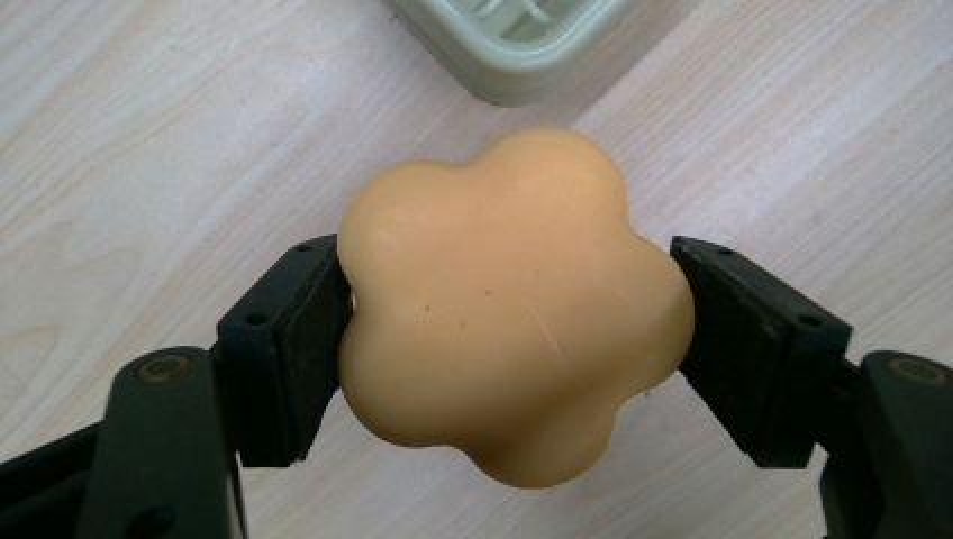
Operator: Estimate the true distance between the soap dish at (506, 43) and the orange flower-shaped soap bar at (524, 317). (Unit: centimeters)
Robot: approx. 8 centimetres
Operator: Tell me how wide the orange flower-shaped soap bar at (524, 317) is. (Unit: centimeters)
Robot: approx. 6 centimetres
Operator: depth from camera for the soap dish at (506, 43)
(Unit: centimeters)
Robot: approx. 12 centimetres
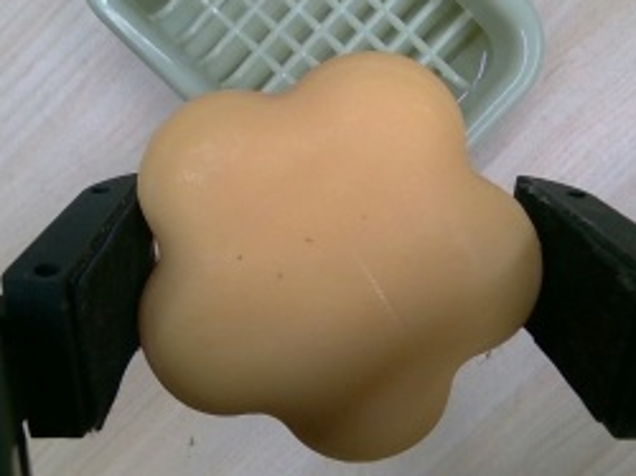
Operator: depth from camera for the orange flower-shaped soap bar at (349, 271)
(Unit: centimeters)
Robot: approx. 8 centimetres
